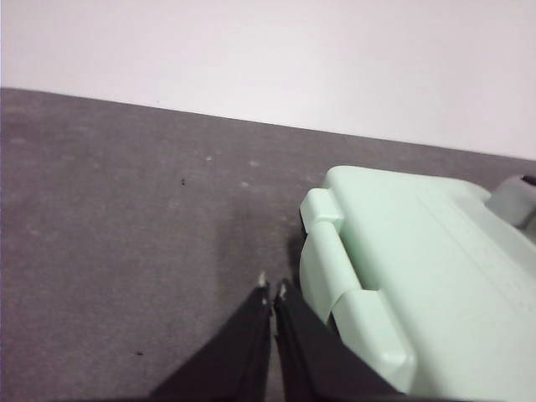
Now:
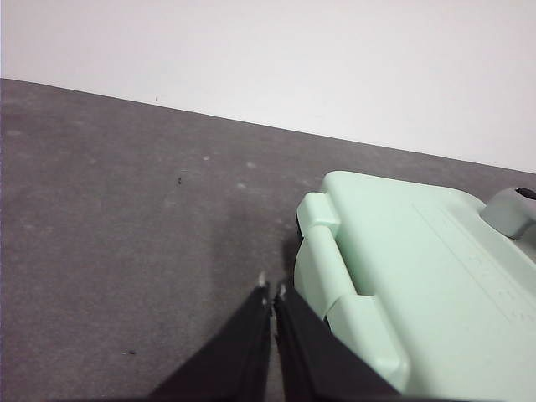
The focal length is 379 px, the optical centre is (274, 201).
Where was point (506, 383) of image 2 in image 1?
[515, 374]
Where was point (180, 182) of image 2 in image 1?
[184, 184]
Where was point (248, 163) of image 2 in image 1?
[251, 162]
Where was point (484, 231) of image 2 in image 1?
[490, 221]
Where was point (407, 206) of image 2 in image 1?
[411, 199]
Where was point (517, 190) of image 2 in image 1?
[522, 178]
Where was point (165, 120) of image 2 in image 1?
[167, 122]
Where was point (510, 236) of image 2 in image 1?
[516, 225]
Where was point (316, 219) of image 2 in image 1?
[319, 215]
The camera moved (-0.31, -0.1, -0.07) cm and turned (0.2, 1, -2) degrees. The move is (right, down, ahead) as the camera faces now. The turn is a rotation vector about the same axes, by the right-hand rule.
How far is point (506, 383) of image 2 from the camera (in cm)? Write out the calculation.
In image 1: (515, 374)
Lens distortion: small
With the camera's turn undone = (515, 374) rotated by (-0.2, -1, 2) degrees = (500, 382)
Parallax in x = 500 - 506 = -6 px, too small to triangulate
Estimated depth ≈ 17.2 cm
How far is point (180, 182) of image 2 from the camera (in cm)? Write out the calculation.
In image 1: (184, 184)
Lens distortion: small
With the camera's turn undone = (184, 184) rotated by (-0.2, -1, 2) degrees = (178, 182)
Parallax in x = 178 - 180 = -2 px, too small to triangulate
Estimated depth ≈ 45.3 cm
